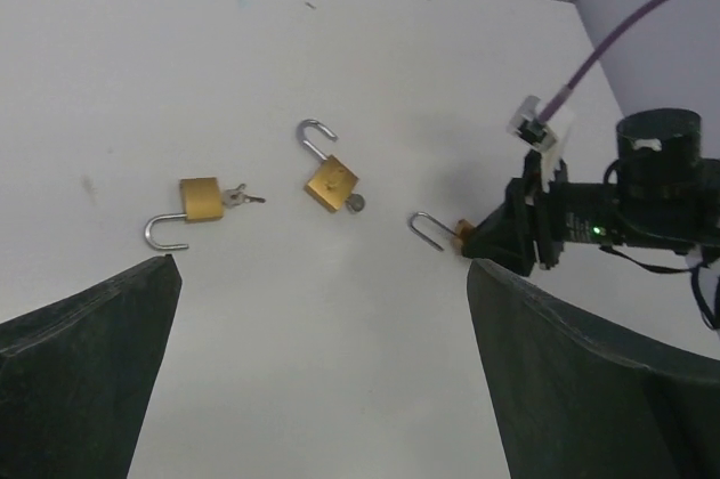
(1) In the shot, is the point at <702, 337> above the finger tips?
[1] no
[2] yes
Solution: 1
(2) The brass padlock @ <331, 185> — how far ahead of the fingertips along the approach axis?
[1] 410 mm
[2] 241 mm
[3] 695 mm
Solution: 2
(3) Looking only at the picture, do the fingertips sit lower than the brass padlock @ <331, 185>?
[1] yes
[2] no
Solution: 1
